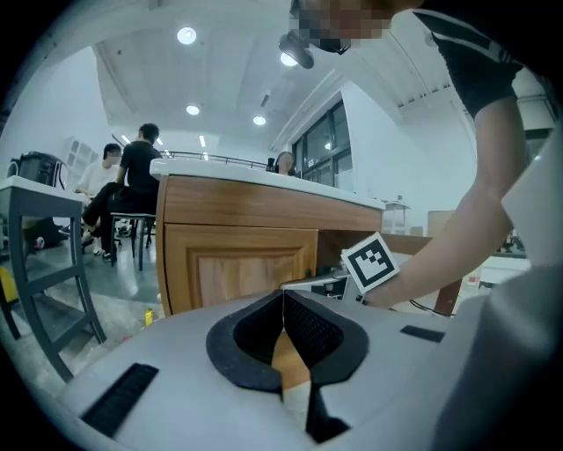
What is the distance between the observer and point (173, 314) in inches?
6.17

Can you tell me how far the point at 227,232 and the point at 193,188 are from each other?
83 millimetres

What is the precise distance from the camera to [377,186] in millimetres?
2189

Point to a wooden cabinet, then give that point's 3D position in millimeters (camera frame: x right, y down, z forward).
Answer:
[237, 264], at (-74, 64, 209)

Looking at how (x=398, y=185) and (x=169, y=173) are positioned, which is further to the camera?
(x=398, y=185)

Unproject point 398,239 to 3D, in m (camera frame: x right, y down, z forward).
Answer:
(0.339, 0.038, 0.319)

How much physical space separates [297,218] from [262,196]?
7.7cm

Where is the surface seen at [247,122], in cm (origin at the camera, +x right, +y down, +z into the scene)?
(-153.7, -459.8, 497.7)

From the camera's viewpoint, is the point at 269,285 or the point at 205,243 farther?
the point at 269,285

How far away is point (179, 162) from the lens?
0.162 m

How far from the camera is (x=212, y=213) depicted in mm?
188

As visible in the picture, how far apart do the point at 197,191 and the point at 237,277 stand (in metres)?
0.151

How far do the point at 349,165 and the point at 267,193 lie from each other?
150.84 inches

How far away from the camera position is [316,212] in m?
0.266

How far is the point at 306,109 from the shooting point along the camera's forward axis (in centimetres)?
390.5

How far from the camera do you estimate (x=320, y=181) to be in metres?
4.154

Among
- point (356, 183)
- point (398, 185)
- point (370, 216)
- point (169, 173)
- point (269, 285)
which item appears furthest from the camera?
point (356, 183)

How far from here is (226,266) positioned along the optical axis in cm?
20.3
